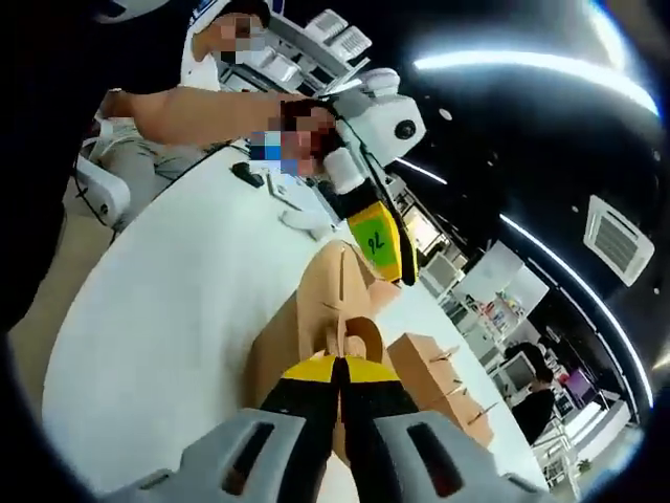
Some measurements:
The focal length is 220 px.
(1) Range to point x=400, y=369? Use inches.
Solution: 9.4in from the camera.
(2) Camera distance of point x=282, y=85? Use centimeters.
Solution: I'd estimate 163.6cm.
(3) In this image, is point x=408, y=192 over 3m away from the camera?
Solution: Yes.
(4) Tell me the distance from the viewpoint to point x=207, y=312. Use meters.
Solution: 0.180m from the camera.
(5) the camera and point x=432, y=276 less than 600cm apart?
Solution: Yes.
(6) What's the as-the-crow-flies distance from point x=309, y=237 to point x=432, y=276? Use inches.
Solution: My estimate is 96.0in.
